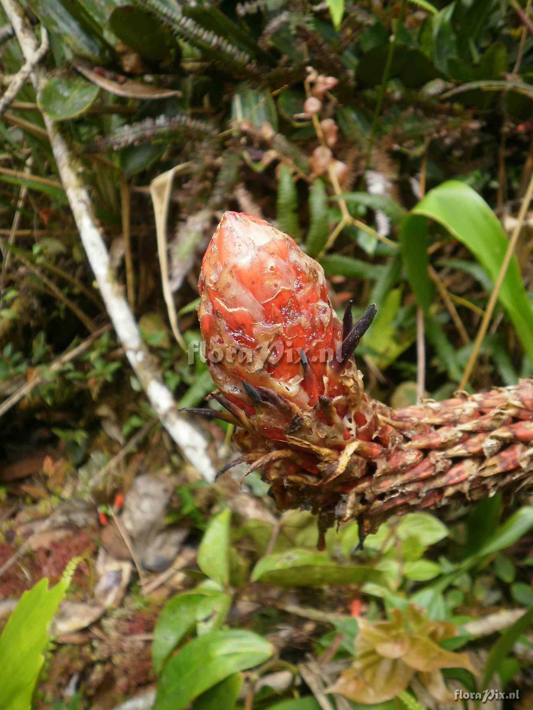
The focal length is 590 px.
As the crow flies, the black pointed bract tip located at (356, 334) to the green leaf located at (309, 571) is 159 mm.
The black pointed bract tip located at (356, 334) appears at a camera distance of 197 mm.
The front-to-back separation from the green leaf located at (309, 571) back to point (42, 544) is 103 mm.
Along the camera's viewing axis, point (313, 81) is 402 mm out.
